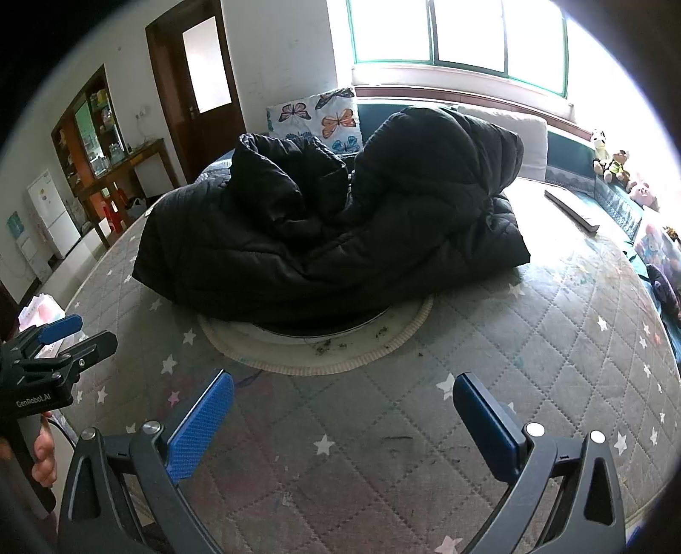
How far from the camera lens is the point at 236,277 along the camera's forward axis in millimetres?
224

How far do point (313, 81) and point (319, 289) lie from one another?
1.90 meters

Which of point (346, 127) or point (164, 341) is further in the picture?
point (346, 127)

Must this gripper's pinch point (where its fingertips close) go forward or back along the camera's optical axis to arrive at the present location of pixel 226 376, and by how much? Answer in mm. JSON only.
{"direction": "back", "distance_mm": 23}

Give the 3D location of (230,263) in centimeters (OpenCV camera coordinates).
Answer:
(-10.0, -2.7, 21.9)

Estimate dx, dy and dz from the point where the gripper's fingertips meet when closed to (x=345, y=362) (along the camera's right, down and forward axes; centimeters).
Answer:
(0.3, 2.7, 11.0)

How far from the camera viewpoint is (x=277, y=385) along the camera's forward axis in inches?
8.97

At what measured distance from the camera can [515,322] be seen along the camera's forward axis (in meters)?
0.24

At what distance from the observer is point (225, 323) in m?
0.28

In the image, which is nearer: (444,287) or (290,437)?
(290,437)

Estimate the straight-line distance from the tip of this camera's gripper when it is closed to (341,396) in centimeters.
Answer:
10.2

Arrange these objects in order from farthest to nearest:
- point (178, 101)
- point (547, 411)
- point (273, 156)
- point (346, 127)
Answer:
point (178, 101)
point (346, 127)
point (273, 156)
point (547, 411)

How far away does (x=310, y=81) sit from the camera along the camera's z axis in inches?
54.98

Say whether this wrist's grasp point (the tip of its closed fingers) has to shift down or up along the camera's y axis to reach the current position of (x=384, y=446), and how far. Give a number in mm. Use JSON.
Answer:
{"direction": "down", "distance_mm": 85}

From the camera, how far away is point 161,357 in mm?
257

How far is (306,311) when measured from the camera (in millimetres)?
253

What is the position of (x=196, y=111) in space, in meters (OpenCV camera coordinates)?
(-1.450, -1.819, 1.865)

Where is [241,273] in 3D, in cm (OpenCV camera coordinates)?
(-8.8, -1.8, 22.1)

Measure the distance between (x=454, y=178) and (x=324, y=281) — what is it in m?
0.14

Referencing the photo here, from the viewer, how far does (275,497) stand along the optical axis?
6.20 inches

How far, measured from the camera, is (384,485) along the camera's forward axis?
0.16 metres

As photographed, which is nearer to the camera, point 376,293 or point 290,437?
point 290,437

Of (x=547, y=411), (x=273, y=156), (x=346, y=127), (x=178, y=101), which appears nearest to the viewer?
(x=547, y=411)

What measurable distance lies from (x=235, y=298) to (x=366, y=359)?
13.9 cm

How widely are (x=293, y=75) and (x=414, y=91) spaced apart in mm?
900

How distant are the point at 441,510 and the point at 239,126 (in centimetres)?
246.7

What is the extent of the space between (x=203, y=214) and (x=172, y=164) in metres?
2.80
